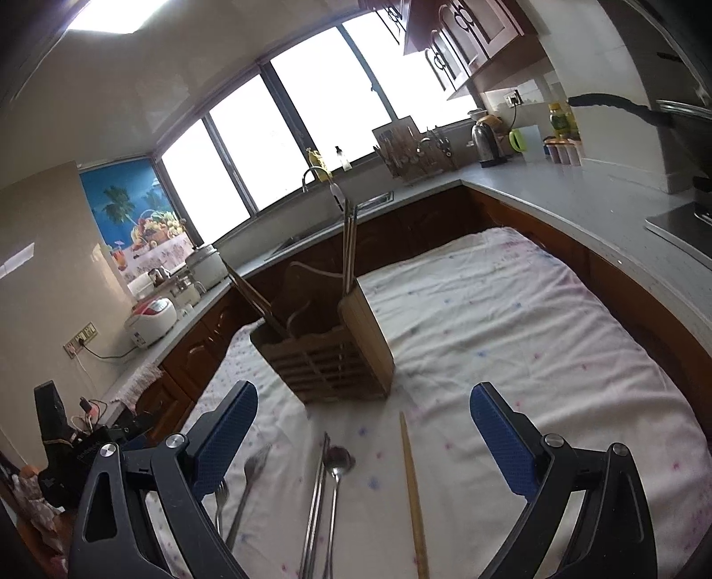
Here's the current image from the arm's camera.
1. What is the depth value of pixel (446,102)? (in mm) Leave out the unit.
1496
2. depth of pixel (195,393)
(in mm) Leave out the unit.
1080
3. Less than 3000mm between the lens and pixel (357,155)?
Yes
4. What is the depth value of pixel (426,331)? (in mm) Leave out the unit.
413
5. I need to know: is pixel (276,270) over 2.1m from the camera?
No
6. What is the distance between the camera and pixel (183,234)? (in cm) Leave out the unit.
206.4
